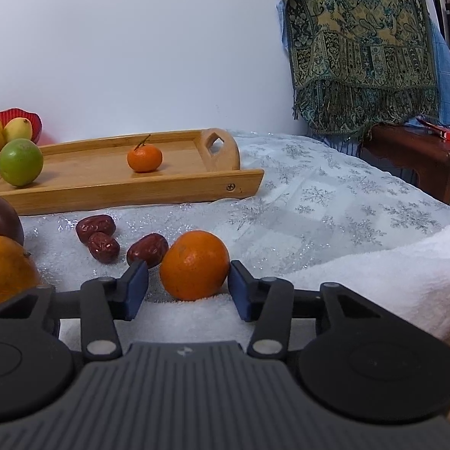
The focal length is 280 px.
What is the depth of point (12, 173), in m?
0.289
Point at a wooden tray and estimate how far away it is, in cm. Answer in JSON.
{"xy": [98, 198], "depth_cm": 25.0}
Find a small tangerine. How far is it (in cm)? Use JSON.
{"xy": [144, 158], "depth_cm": 31.5}
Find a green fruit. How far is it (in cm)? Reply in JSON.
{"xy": [20, 162], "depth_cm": 29.0}
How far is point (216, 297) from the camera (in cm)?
12.8
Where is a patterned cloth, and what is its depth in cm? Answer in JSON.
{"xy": [361, 50], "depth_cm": 61.7}
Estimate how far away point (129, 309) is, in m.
0.094
